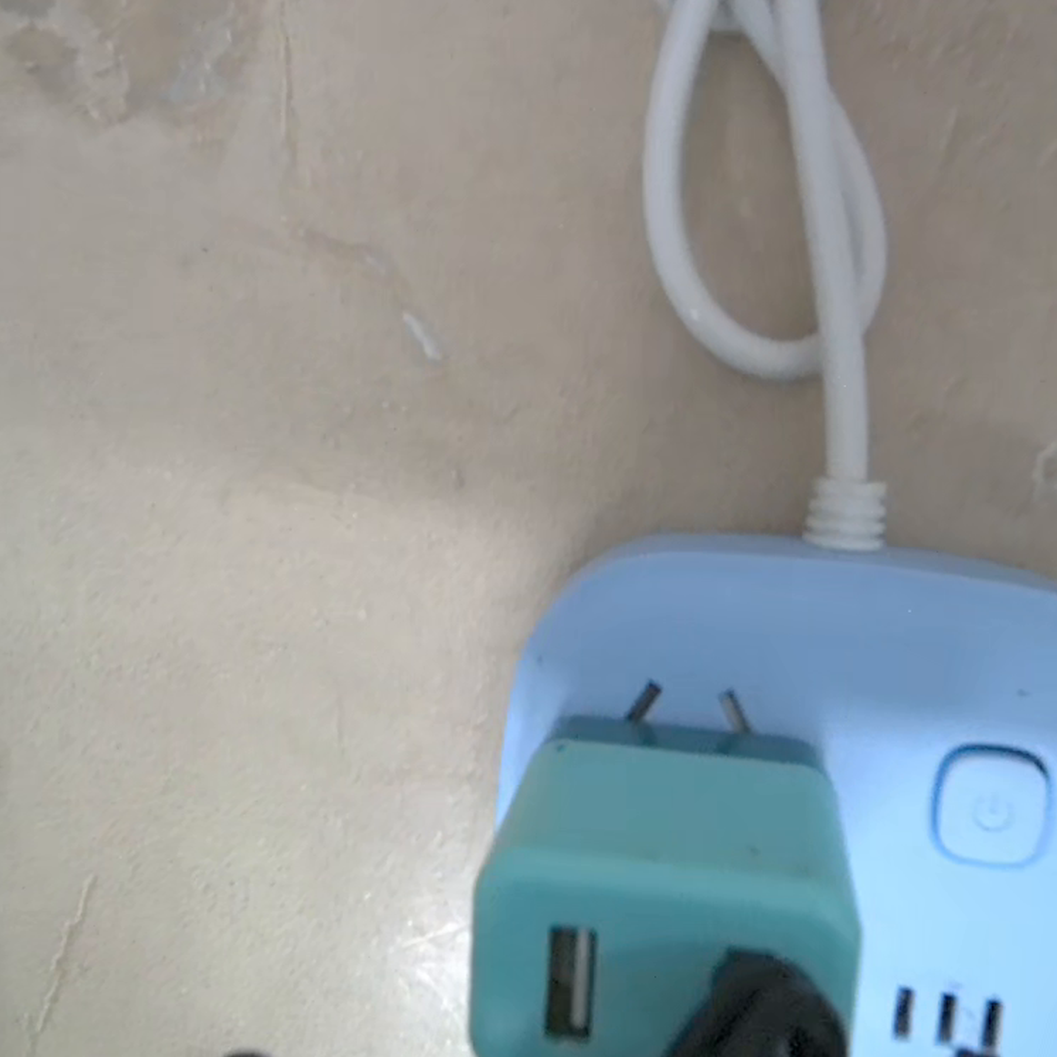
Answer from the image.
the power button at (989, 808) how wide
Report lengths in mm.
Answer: 15 millimeters
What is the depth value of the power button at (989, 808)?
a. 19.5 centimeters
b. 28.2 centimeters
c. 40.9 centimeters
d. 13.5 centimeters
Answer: d
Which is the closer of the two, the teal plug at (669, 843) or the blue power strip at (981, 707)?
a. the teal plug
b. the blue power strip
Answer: a
